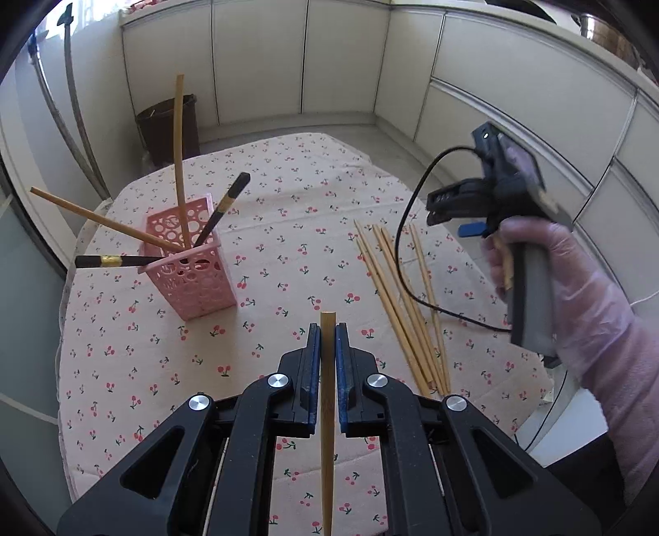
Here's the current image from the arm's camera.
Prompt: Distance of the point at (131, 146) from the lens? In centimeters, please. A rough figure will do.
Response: Relative to the camera, the point at (131, 146) sits at a depth of 72 cm.

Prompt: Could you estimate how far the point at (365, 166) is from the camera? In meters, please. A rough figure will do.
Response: The depth of the point at (365, 166) is 0.45 m.

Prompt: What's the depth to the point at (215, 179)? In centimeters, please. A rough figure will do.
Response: The camera sees the point at (215, 179) at a depth of 39 cm.

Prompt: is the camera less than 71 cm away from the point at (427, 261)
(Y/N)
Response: Y

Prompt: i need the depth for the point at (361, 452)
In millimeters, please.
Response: Measured from the camera, the point at (361, 452) is 182 mm away.

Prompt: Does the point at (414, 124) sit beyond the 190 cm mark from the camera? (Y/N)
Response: N

